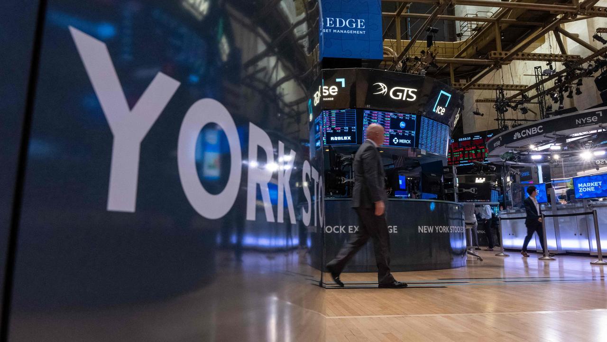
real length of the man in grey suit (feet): 6
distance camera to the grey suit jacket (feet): 16
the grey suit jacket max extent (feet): 2
